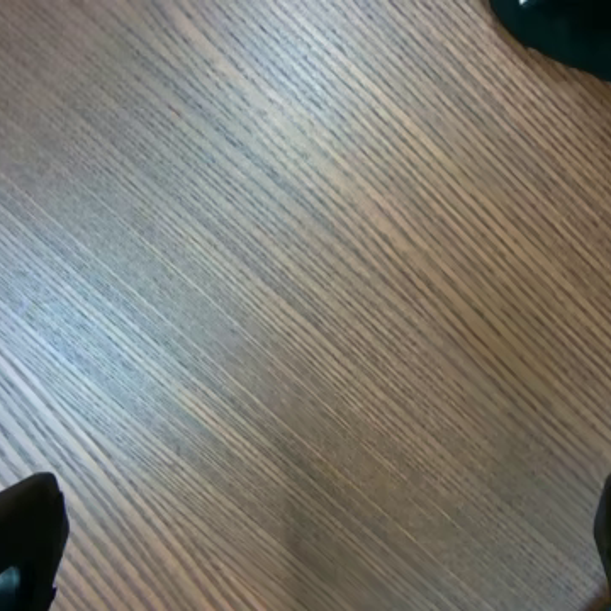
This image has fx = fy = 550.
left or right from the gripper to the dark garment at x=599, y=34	Right
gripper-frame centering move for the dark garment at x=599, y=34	7.2 centimetres right and 7.3 centimetres up
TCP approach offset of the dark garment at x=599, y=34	9.5 centimetres
